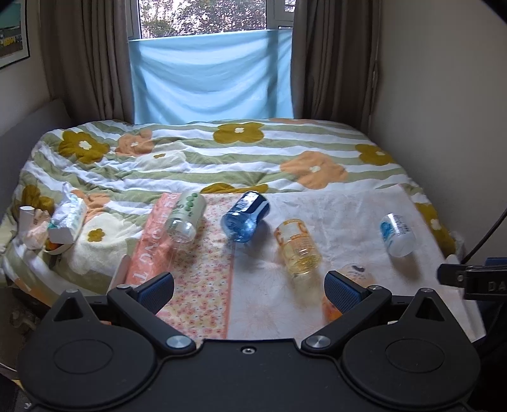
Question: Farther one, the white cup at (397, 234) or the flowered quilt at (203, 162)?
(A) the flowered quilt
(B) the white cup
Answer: (A)

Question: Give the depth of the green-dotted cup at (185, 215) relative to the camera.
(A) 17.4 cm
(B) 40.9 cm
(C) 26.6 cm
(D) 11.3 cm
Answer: (B)

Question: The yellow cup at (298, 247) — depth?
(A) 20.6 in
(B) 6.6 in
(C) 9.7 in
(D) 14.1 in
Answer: (D)

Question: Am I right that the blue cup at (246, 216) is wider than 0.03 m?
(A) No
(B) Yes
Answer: (B)

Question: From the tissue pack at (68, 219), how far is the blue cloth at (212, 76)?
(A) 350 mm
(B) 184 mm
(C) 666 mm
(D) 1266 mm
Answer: (D)

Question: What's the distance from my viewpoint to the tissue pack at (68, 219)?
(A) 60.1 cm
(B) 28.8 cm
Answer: (A)

